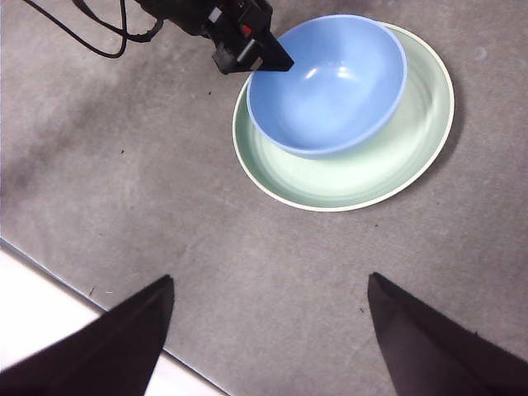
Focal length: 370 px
Q: If the green plate near <367, 175> is the target, which direction of camera turn would worsen the aim, left or right?
[A] right
[B] left
A: B
Q: If the photo were rotated 360 degrees, which side would the green plate near <367, 175> end up on, left or right?
[A] left
[B] right
A: B
